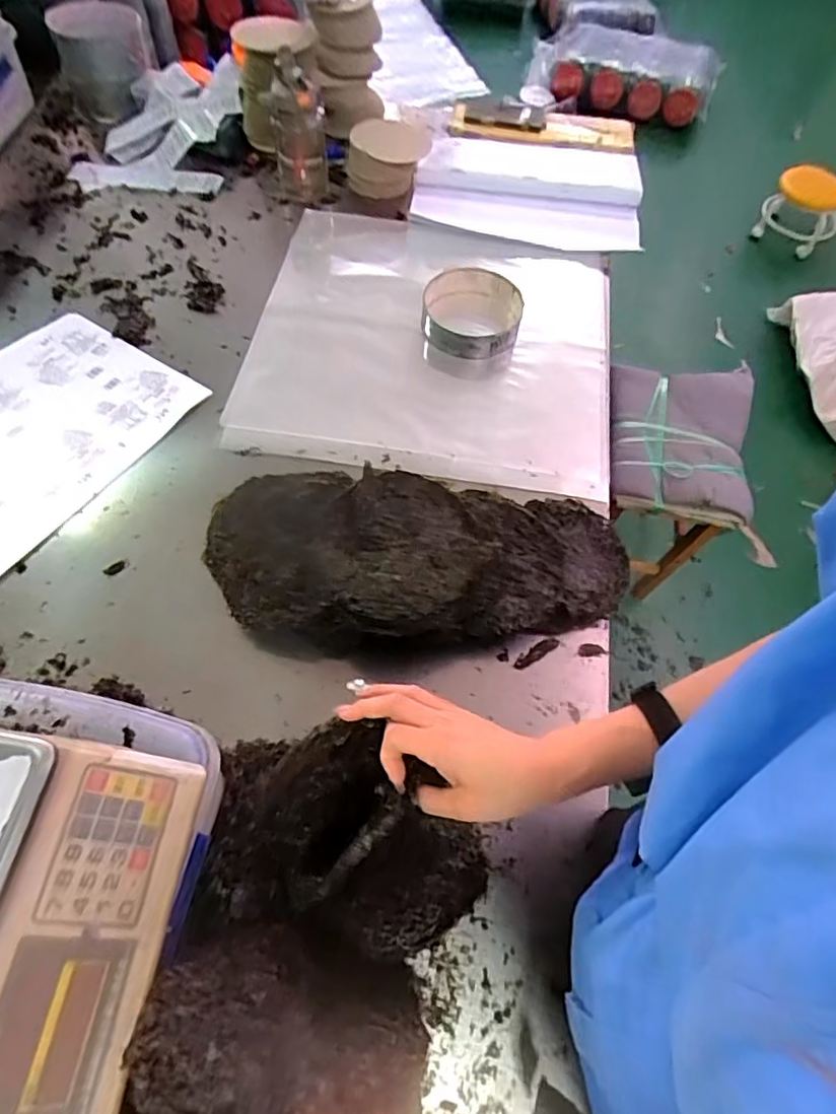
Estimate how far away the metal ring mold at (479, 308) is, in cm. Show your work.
Edges: (421, 312), (523, 312)
Actual span ≈ 18.2 cm
Span in the image = 523 - 421 = 102 px
Focal length ≈ 590 px
Depth = focal length · actual span / span in the image = 590 · 18.2 / 102 = 105.3 cm
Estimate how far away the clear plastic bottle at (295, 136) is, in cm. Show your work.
Edges: (282, 47), (313, 205)
Actual span ≈ 32.5 cm
Span in the image = √((313 - 282)² + (205 - 47)²) = 161 px
Depth = focal length · actual span / span in the image = 590 · 32.5 / 161 = 119.1 cm
